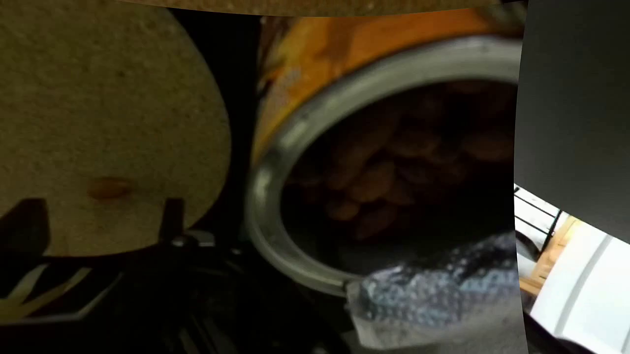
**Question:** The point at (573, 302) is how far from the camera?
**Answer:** About 11.5 cm.

